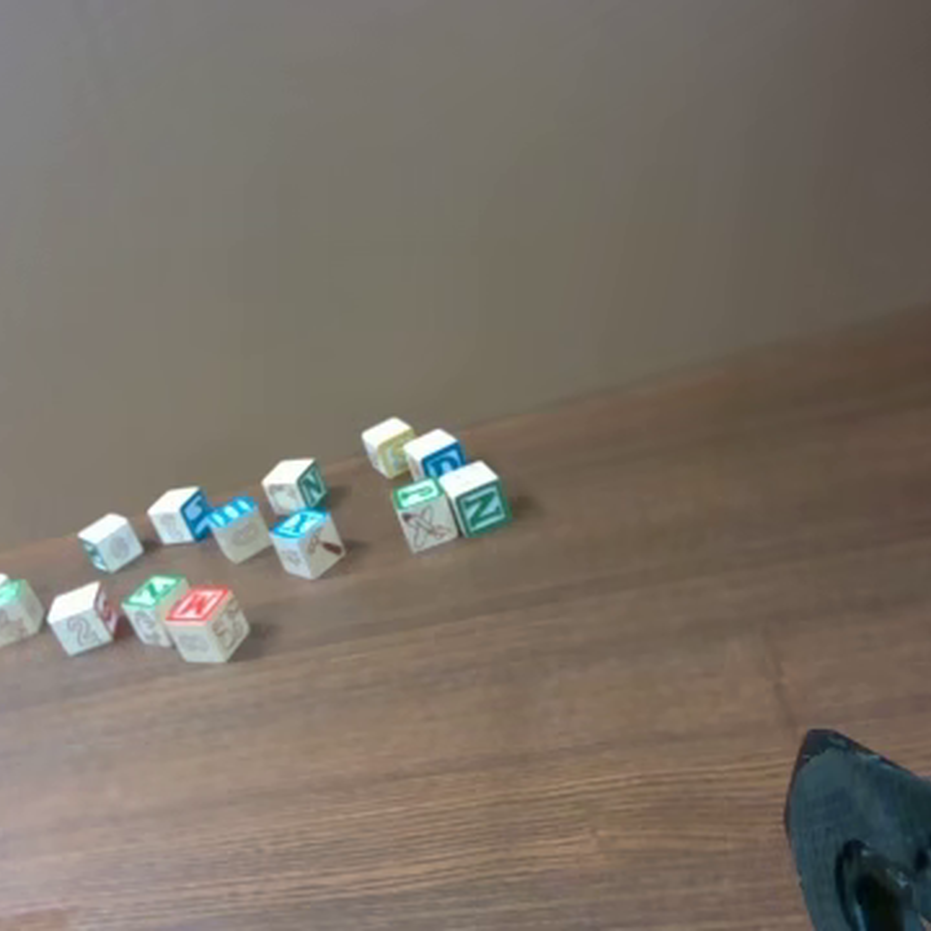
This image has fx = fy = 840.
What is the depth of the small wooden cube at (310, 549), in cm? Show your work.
Real size: about 3.9 cm
Edges: (293, 514), (322, 572)
Size in pixels = sqrt((322 - 293)^2 + (572 - 514)^2) = 65 px
Depth = focal length * real size / size in pixels = 840 * 3.9 / 65 = 50.4 cm
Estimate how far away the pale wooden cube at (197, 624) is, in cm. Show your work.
Real size: about 4.4 cm
Edges: (166, 624), (246, 624)
Size in pixels = 246 - 166 = 80 px
Depth = focal length * real size / size in pixels = 840 * 4.4 / 80 = 46.2 cm
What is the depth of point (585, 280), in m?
0.581
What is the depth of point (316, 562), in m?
0.509
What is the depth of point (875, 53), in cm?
50.3
